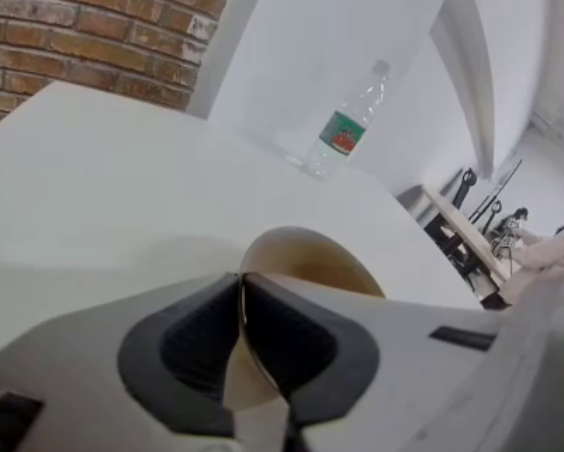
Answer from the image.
the point at column 89, row 200 camera range: 11.6 cm
the bowl at column 311, row 273 camera range: 17.7 cm
the bottle at column 342, row 126 camera range: 31.8 cm
the point at column 158, row 173 camera range: 17.6 cm
the point at column 48, row 206 camera range: 9.1 cm
the point at column 411, row 66 camera range: 41.1 cm
the point at column 75, row 69 distance to camera: 22.2 cm
